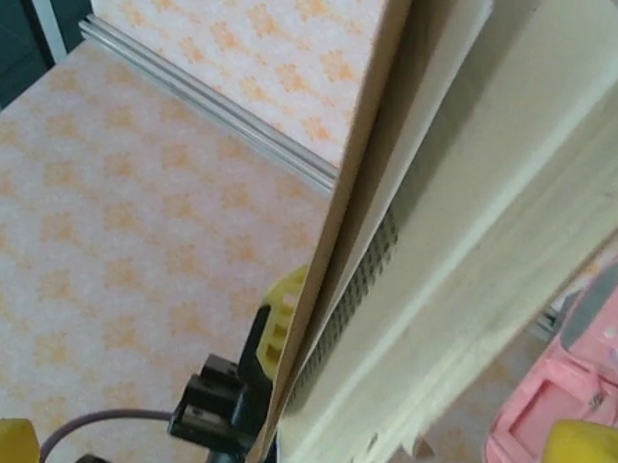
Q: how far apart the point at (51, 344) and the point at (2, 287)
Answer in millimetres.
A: They're about 108 mm apart.
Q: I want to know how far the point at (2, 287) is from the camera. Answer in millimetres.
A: 727 mm from the camera.
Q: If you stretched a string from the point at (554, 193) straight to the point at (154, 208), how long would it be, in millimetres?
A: Approximately 799 mm.
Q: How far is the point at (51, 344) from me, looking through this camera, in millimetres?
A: Looks like 713 mm.
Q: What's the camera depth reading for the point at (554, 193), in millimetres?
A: It's 98 mm away.
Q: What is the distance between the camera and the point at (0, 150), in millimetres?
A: I'd say 817 mm.
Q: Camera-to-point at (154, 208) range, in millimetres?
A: That's 843 mm.
